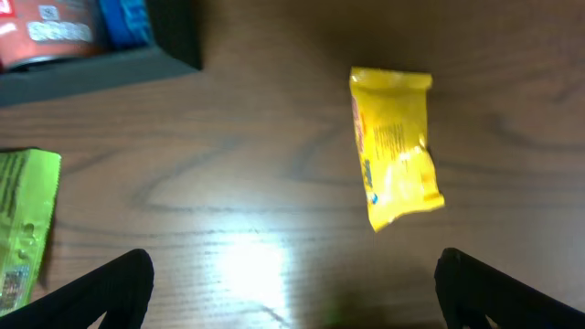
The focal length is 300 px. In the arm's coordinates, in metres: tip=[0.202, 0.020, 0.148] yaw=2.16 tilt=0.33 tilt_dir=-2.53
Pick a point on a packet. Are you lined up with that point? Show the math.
Packet: at (29, 167)
Going straight down, the gripper lands at: (292, 186)
Error right in the image ≈ -0.221 m
Error up in the image ≈ 0.015 m
Image right, in the arm's axes = (cos(yaw), sin(yaw)) = (cos(2.16), sin(2.16)) = (-0.556, 0.831)
Image up, in the arm's axes = (-sin(yaw), cos(yaw)) = (-0.831, -0.556)
Move = error right · image right + error up · image up = -0.221 · (-0.556, 0.831) + 0.015 · (-0.831, -0.556) = (0.110, -0.192) m
Target = tip + move = (0.202, 0.020) + (0.110, -0.192) = (0.312, -0.172) m
Distance to move = √(0.110² + (-0.192)²) = 0.221 m
Lined up (within 0.02 m)? 0.221 ≥ 0.02, so no
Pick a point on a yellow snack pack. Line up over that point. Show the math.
Yellow snack pack: at (388, 91)
Going straight down, the gripper lands at: (292, 186)
Error right in the image ≈ 0.075 m
Error up in the image ≈ 0.078 m
Image right, in the arm's axes = (cos(yaw), sin(yaw)) = (cos(2.16), sin(2.16)) = (-0.556, 0.831)
Image up, in the arm's axes = (-sin(yaw), cos(yaw)) = (-0.831, -0.556)
Move = error right · image right + error up · image up = 0.075 · (-0.556, 0.831) + 0.078 · (-0.831, -0.556) = (-0.107, 0.019) m
Target = tip + move = (0.202, 0.020) + (-0.107, 0.019) = (0.095, 0.039) m
Distance to move = √((-0.107)² + 0.019²) = 0.109 m
Already lined up (within 0.02 m)? 0.109 ≥ 0.02, so no
